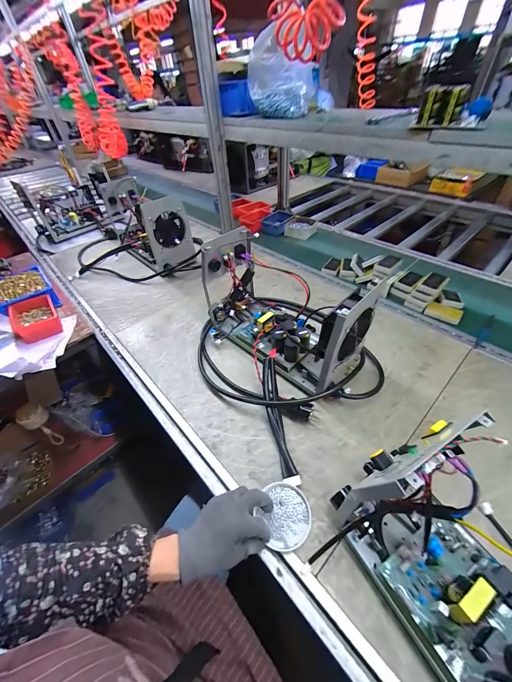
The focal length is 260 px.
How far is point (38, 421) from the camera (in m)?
0.839
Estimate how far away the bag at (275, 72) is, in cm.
73.1
